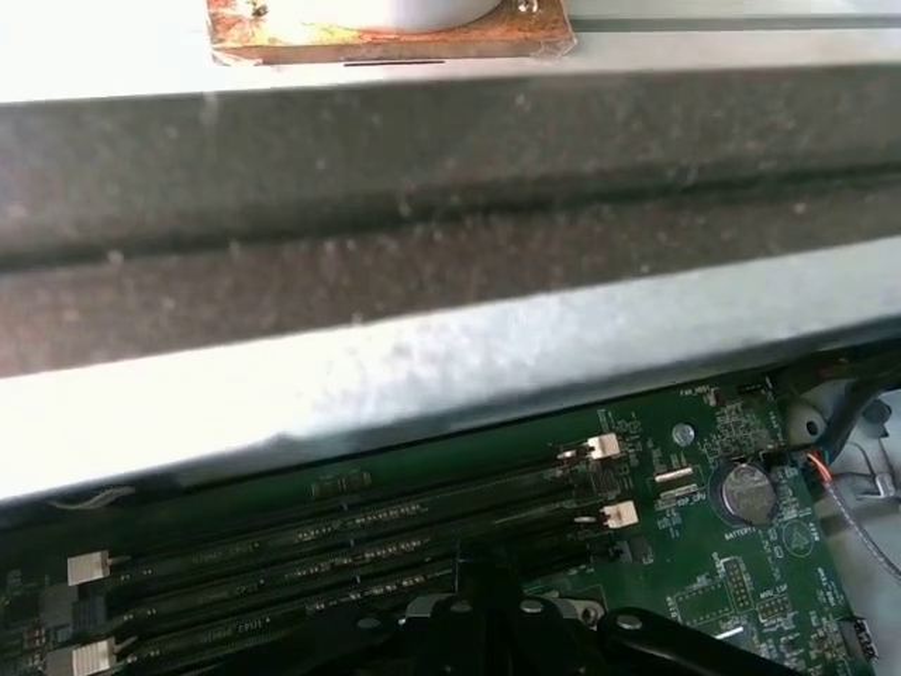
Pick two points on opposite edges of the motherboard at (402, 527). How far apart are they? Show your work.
Actual size ≈ 25.0 cm
Opposite edges: (33, 527), (818, 527)
Apparent size = 818 - 33 = 785 px
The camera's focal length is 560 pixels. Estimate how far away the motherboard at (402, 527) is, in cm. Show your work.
Distance from the camera = focal length * actual size / apparent size = 560 * 25.0 / 785 = 17.8 cm
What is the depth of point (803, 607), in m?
0.188
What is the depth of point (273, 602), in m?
0.153
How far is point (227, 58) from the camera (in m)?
0.216
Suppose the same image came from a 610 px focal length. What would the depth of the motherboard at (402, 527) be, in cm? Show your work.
Distance from the camera = focal length * actual size / apparent size = 610 * 25.0 / 785 = 19.4 cm
